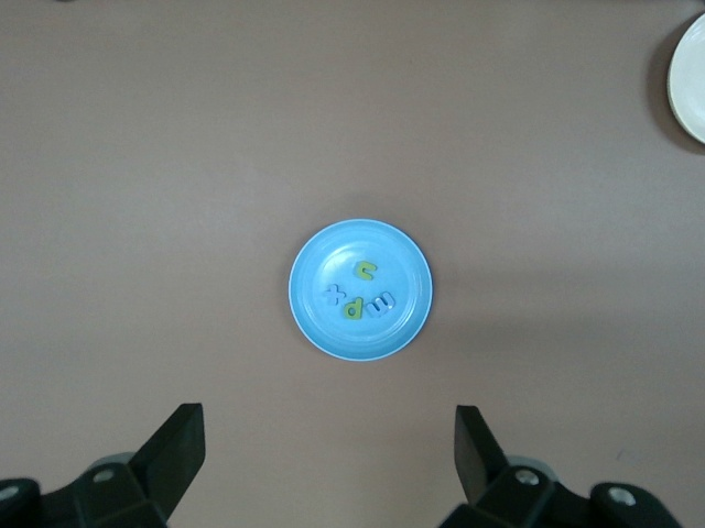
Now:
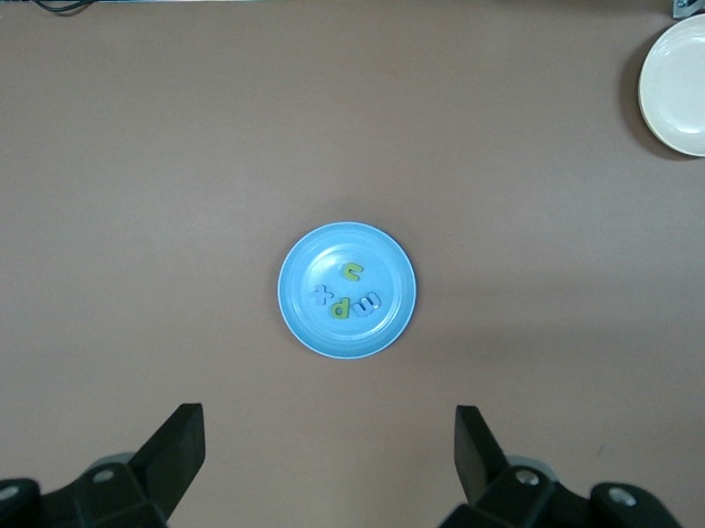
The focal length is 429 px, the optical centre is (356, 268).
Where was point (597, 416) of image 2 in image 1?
[617, 419]
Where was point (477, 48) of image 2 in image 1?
[497, 37]
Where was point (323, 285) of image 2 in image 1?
[335, 284]
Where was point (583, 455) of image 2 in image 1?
[601, 460]
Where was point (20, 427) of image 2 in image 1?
[24, 429]
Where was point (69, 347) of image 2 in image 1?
[73, 347]
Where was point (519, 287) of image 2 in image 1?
[538, 287]
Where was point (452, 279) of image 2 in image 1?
[469, 279]
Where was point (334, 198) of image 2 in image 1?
[347, 194]
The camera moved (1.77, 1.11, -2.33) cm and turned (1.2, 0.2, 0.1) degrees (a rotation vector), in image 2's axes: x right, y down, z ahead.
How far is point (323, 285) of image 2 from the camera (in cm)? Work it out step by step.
In image 1: (335, 284)
Lens distortion: small
Without the rotation = (335, 284) rotated by (-1.2, -0.2, -0.1) degrees = (334, 293)
Shift in x = 334 - 323 = 11 px
Pixels from centre = 334 - 356 = -22 px
Depth = (focal length × move right - pixels from centre × move ahead) / shift = (429 × 1.77 - (-22) × (-2.33)) / 11 = (759.33 - 51.26) / 11 = 708.07 / 11 = 64.4 cm
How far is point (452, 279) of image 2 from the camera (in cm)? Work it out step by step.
In image 1: (469, 279)
Lens distortion: small
Without the rotation = (469, 279) rotated by (-1.2, -0.2, -0.1) degrees = (468, 288)
Shift in x = 468 - 452 = 16 px
Pixels from centre = 468 - 356 = 112 px
Depth = (focal length × move right - pixels from centre × move ahead) / shift = (429 × 1.77 - 112 × (-2.33)) / 16 = (759.33 - (-260.96)) / 16 = 1020.29 / 16 = 63.8 cm
